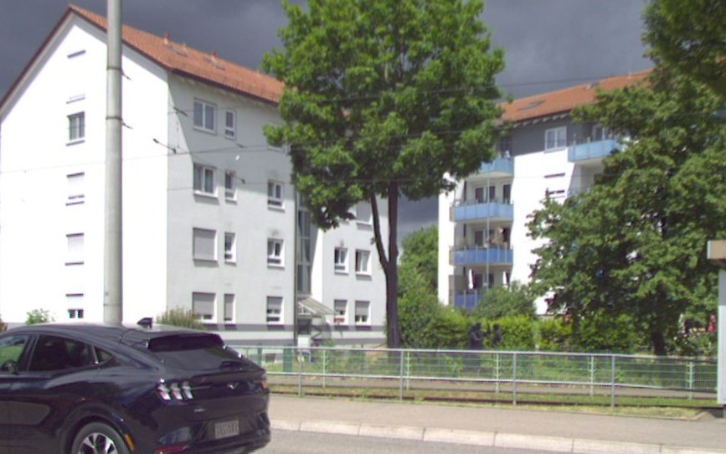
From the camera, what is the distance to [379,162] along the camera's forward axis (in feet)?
86.4

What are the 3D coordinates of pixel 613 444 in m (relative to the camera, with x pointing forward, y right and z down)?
(9.96, 2.97, 2.51)

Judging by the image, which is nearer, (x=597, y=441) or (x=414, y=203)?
(x=597, y=441)

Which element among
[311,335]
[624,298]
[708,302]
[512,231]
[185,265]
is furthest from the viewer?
[512,231]

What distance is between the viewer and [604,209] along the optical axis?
82.4 feet

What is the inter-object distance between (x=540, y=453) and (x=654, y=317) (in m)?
16.0

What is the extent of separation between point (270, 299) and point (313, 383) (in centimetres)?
3224

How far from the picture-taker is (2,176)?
4178 centimetres

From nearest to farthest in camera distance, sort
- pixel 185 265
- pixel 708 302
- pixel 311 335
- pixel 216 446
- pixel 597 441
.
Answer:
pixel 216 446
pixel 597 441
pixel 708 302
pixel 185 265
pixel 311 335

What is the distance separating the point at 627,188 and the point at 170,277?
723 inches

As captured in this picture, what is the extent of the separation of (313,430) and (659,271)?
19623 millimetres

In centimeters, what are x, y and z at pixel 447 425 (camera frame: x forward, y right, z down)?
(1147, 116, 268)

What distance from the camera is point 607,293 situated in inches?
1010

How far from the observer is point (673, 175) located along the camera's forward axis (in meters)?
27.0

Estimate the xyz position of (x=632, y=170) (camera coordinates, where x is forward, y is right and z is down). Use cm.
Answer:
(2806, 864, -171)

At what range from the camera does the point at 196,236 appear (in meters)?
35.7

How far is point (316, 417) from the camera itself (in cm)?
718

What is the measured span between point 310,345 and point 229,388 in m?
34.1

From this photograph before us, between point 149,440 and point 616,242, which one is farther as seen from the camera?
point 616,242

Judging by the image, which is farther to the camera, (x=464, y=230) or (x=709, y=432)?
(x=464, y=230)

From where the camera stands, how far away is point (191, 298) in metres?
35.0

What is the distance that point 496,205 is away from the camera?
5150 centimetres

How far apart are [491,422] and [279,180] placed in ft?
97.4
